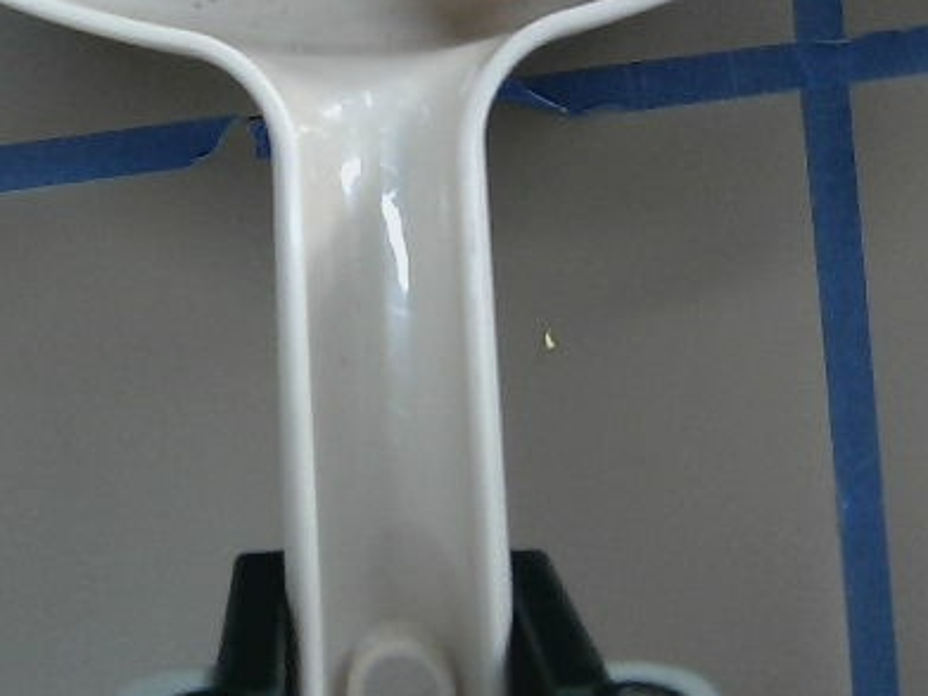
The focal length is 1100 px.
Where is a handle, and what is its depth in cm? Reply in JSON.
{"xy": [385, 283], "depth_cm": 15.1}
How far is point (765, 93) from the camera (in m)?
0.233
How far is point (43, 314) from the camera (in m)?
0.239
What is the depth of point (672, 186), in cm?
23.5
